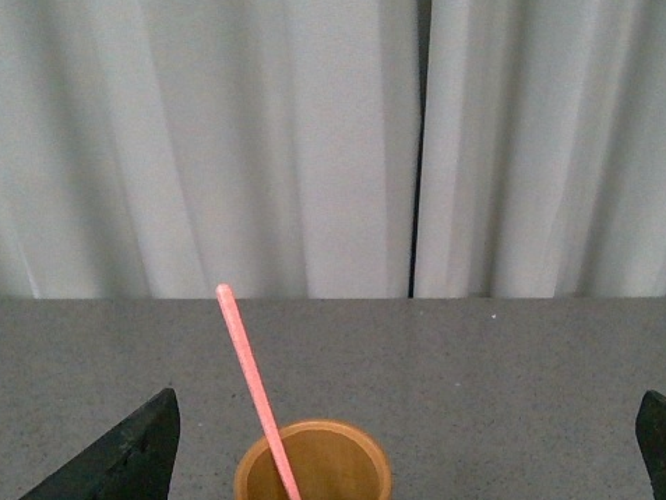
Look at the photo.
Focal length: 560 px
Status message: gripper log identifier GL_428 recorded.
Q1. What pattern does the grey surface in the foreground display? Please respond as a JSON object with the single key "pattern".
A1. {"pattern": "speckled"}

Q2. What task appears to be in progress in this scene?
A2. The gripper appears to be placing a pink stick into a round container or removing it from one.

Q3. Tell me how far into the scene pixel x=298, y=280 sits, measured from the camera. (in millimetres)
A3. 709

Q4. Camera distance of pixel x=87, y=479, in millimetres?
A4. 74

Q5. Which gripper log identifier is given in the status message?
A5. The gripper log identifier given is GL_428.

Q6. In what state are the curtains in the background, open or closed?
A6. Closed, except for a narrow gap

